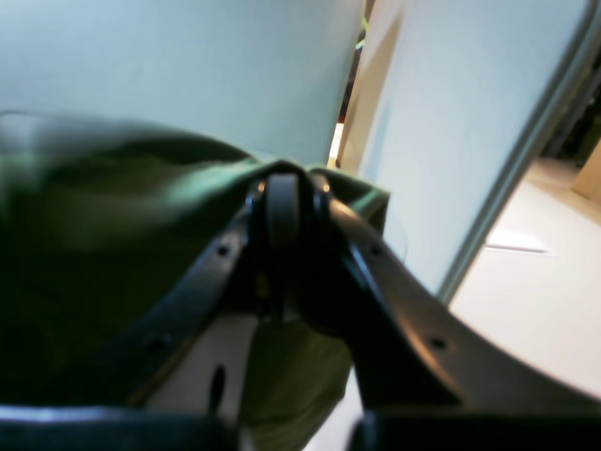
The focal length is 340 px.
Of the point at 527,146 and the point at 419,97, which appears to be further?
the point at 419,97

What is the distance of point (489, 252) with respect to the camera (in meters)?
0.759

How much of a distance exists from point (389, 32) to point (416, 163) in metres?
0.321

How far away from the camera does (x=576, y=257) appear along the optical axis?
827 millimetres

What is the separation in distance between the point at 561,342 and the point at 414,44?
0.530 meters

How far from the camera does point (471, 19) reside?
0.415 m

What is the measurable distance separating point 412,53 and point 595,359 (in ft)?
1.831

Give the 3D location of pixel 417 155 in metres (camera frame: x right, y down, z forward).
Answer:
(0.175, -0.105, 0.513)

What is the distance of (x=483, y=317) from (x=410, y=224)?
0.661ft

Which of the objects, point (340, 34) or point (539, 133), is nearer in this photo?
point (539, 133)

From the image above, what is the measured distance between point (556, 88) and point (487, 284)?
431 millimetres

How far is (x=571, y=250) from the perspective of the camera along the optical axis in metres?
0.859

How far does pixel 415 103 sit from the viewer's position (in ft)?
1.760

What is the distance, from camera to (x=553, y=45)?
0.295 m

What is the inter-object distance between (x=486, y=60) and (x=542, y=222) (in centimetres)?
80.0

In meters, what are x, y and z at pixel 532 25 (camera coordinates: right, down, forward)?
(0.219, -0.189, 0.320)

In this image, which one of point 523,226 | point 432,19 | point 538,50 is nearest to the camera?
point 538,50

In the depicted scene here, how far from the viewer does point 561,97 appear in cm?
30.1

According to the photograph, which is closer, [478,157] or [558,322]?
[478,157]

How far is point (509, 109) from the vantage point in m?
0.342

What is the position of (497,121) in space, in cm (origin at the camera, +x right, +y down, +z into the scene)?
(20.5, -10.8, 35.6)

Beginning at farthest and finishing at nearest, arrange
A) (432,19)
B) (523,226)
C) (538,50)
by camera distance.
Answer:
(523,226)
(432,19)
(538,50)

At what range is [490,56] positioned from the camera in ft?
1.230
